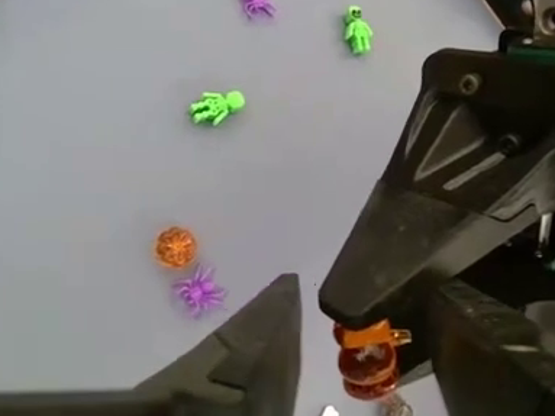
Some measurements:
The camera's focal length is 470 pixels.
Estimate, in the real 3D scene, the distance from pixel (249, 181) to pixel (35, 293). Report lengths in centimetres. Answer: 13.7 centimetres.
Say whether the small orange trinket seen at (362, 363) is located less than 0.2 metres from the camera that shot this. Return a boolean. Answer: True
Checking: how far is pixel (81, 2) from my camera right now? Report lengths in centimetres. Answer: 29.0 centimetres.
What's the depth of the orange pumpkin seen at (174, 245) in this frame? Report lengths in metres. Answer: 0.276 metres.
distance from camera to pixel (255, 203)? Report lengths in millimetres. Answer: 307 millimetres.
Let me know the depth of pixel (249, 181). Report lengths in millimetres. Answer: 309 millimetres.
